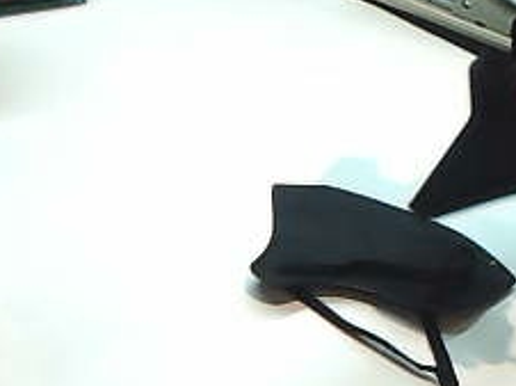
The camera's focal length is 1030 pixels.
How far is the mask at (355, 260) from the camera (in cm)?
49.8
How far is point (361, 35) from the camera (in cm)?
74.2
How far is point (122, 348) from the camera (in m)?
0.416
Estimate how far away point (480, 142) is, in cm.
43.0
